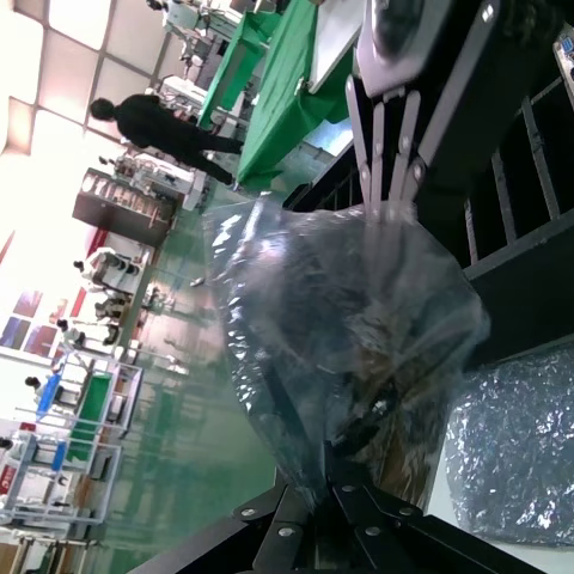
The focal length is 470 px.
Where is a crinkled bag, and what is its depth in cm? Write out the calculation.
Position in the image: (353, 319)
Edge pixels: (229, 353), (475, 345)
Apparent size = √((475 - 229)² + (353 - 345)²) = 246 px
Real size ≈ 8.7 cm
Distance from the camera = focal length × real size / apparent size = 470 × 8.7 / 246 = 16.6 cm
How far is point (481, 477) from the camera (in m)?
0.447
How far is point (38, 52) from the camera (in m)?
6.402
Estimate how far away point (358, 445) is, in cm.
15.3
